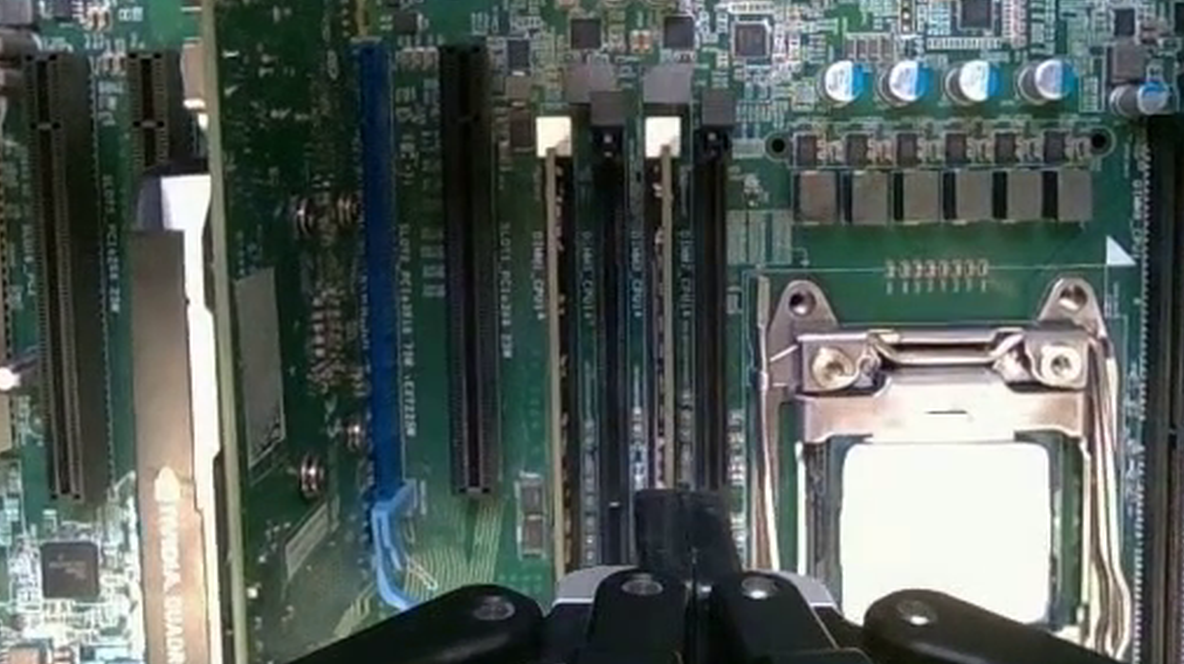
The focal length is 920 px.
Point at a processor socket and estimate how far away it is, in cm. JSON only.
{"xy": [946, 473], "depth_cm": 18.6}
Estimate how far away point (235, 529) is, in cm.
12.2
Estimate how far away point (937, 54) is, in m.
0.187
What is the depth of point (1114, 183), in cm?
18.9
